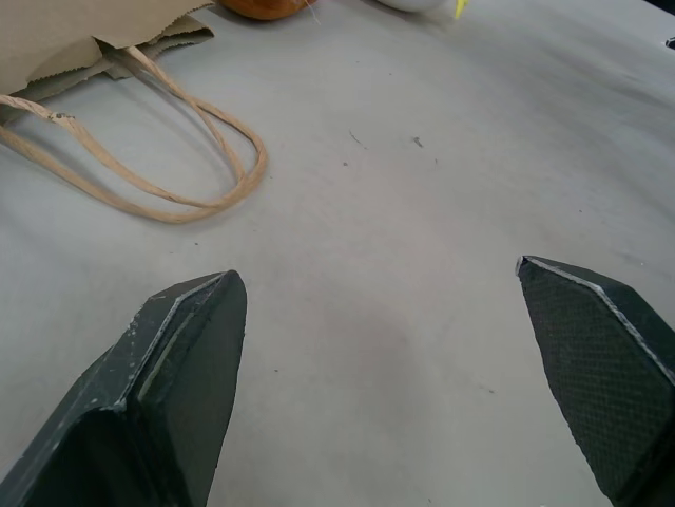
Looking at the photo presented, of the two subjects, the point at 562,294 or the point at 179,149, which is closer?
the point at 562,294

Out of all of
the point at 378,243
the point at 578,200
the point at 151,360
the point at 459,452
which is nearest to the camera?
the point at 151,360

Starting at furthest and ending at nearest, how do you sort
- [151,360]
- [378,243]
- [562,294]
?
1. [378,243]
2. [562,294]
3. [151,360]

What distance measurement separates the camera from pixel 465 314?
0.154 meters

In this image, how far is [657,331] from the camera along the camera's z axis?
0.206ft

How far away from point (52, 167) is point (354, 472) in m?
0.143

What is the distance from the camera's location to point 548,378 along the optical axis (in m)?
0.088

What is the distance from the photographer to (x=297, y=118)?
0.203 meters

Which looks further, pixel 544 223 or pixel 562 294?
pixel 544 223

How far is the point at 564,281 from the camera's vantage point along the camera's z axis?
81 mm

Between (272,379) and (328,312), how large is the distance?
30 millimetres

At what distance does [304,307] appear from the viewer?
139 millimetres

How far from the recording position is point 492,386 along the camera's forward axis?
0.137 metres

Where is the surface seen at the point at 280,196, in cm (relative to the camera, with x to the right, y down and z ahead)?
(-2.4, -2.4, 16.7)

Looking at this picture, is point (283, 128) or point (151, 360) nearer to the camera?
point (151, 360)

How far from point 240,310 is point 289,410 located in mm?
40

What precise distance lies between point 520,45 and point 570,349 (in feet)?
1.133

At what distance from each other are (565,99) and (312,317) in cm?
27.2

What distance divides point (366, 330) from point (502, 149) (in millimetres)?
154

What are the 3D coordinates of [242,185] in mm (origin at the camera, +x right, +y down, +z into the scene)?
(-38, -27, 162)

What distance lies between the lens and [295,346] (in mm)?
130

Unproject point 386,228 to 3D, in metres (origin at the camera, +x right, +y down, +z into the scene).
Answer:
(0.020, -0.011, 0.172)

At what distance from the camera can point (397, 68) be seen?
0.868 ft
